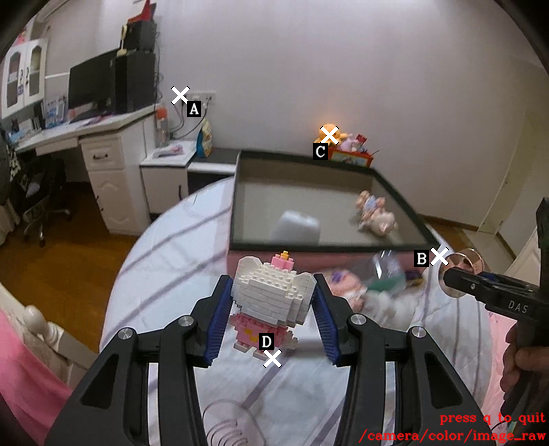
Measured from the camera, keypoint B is 28 cm away.
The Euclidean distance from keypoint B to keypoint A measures 149 cm.
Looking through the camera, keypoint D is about 15 cm away.
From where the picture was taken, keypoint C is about 115 cm away.
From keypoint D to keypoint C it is 124 cm.
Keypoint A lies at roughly 109 cm from the camera.
